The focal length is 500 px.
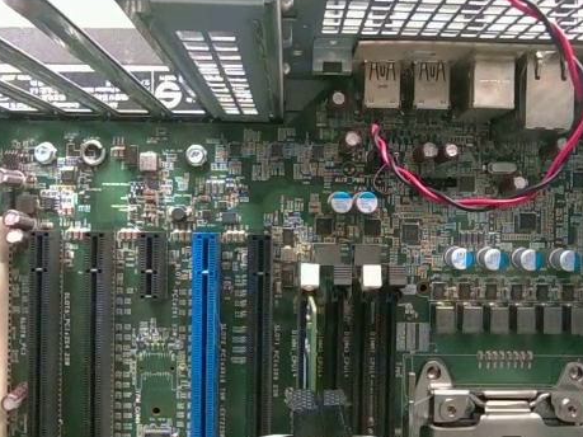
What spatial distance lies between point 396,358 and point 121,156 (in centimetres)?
13.2

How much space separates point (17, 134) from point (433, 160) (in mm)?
161

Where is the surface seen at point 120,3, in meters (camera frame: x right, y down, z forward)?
(-0.030, -0.038, 0.088)

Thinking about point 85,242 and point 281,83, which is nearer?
point 281,83

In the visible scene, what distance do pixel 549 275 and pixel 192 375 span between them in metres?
0.143

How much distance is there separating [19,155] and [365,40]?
137 millimetres

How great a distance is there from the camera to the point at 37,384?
0.611 ft

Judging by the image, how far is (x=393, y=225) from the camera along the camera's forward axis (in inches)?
7.65

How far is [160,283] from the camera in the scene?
186 mm

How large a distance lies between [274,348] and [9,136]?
0.132m

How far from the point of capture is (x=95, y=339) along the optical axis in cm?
18.9

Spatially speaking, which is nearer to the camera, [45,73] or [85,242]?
[45,73]

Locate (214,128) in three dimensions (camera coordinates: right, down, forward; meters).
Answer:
(-0.030, -0.035, 0.194)

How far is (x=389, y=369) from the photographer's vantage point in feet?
0.630

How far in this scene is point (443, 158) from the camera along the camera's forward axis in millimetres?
185

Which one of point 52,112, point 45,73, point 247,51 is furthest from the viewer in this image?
point 52,112

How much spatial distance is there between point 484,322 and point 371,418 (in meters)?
0.057

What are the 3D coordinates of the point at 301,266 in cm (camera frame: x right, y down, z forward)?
(0.4, 1.7, 17.7)

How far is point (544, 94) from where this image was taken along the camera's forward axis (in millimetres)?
165

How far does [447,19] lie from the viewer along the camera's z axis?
0.144 m

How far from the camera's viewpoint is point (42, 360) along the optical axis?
18.6 cm

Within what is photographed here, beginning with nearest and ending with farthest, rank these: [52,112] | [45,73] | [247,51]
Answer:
1. [247,51]
2. [45,73]
3. [52,112]

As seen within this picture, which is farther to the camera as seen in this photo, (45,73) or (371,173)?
(371,173)
